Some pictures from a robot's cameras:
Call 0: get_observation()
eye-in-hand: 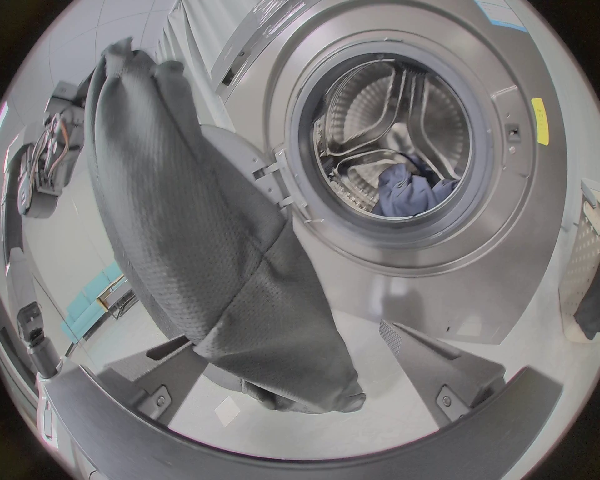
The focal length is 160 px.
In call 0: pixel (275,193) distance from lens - 32.1 centimetres
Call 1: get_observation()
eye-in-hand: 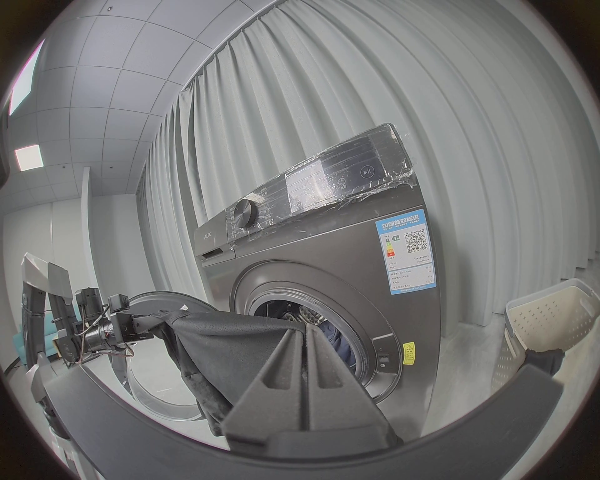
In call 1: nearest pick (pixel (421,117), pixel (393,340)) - pixel (393,340)
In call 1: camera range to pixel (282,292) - 32.5 centimetres
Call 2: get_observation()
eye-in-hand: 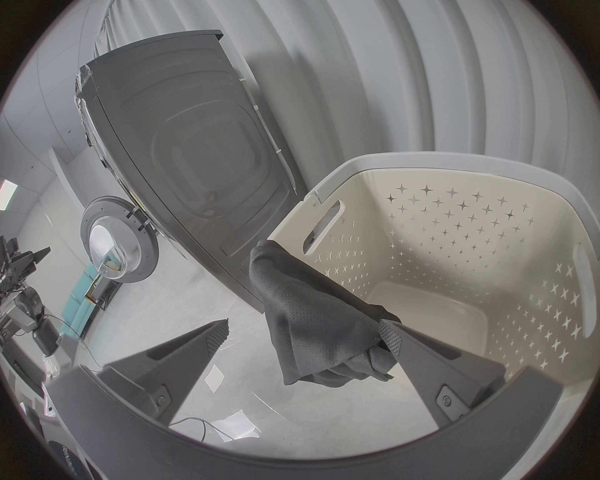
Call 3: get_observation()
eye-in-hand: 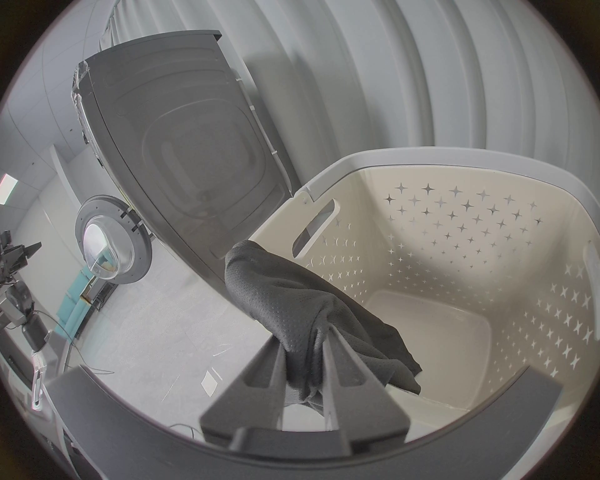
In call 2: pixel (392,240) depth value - 32.4 centimetres
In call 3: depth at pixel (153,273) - 119.0 centimetres
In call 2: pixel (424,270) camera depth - 31.2 centimetres
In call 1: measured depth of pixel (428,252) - 17.9 centimetres
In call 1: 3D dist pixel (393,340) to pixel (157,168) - 260.3 centimetres
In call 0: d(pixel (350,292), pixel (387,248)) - 18.9 centimetres
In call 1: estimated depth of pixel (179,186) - 122.1 centimetres
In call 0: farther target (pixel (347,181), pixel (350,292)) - pixel (347,181)
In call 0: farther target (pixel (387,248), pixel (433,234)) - pixel (387,248)
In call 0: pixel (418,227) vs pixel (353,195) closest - pixel (418,227)
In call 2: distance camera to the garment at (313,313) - 10.1 centimetres
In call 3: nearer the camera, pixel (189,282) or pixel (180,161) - pixel (180,161)
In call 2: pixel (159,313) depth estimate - 75.8 centimetres
